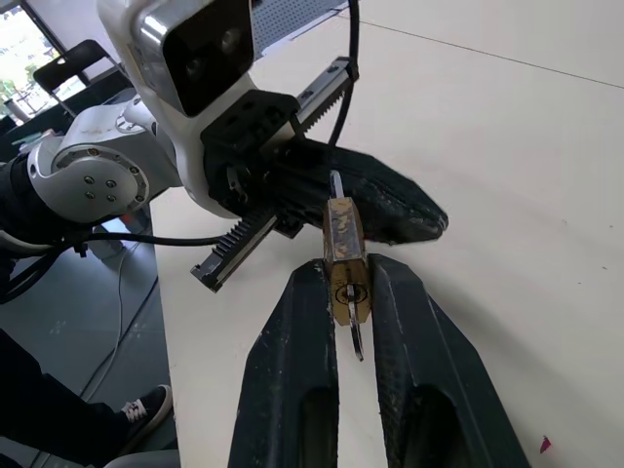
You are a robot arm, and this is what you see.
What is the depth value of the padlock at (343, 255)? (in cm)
About 9.2 centimeters.

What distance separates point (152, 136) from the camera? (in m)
About 0.205 meters.

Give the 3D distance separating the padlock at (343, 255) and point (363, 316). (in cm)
About 1.8 centimeters.

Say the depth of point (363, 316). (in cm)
About 9.9 centimeters.

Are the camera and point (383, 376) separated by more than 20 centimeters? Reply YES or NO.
NO.

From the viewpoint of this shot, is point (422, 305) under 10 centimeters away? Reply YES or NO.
YES.

